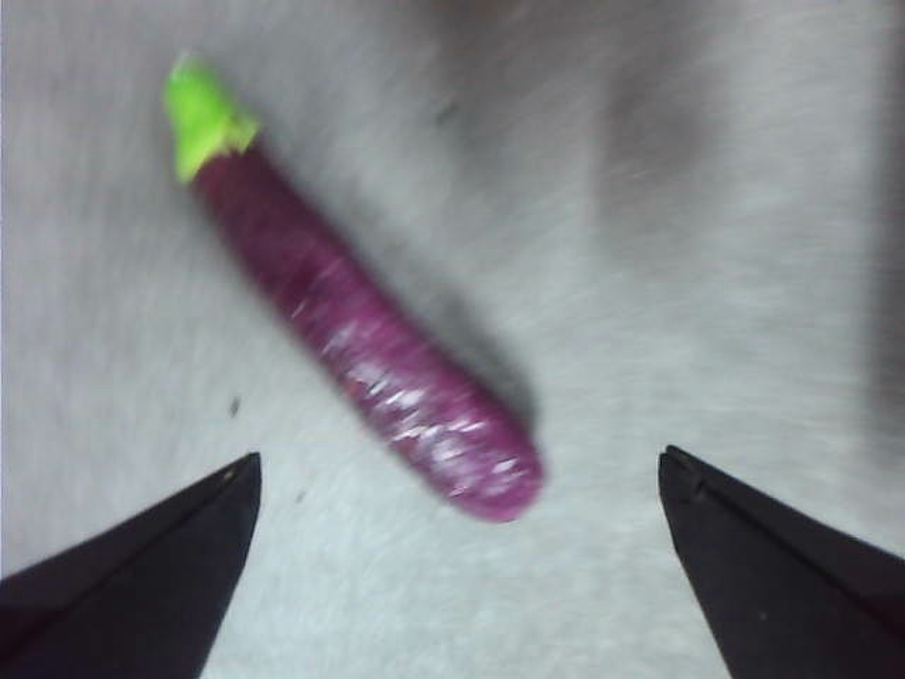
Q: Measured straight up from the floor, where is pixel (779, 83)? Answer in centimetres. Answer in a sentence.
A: It's 0.0 cm up.
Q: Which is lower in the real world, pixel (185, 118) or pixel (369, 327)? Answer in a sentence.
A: Pixel (185, 118) is lower.
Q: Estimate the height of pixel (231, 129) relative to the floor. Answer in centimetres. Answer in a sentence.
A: Its height is 2.0 cm.
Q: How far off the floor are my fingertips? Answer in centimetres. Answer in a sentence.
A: The tips are 9.7 cm up.
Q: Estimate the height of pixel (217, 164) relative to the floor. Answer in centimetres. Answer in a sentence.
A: It's 2.5 cm up.
